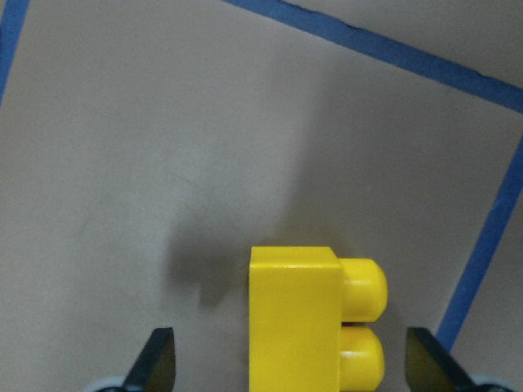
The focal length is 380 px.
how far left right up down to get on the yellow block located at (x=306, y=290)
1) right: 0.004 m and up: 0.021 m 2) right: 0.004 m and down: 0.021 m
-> 1
